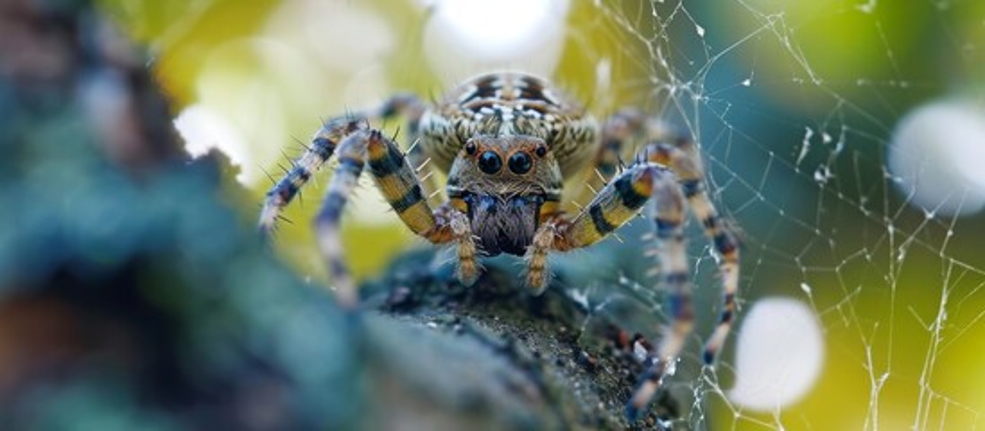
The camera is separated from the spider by 89 mm.
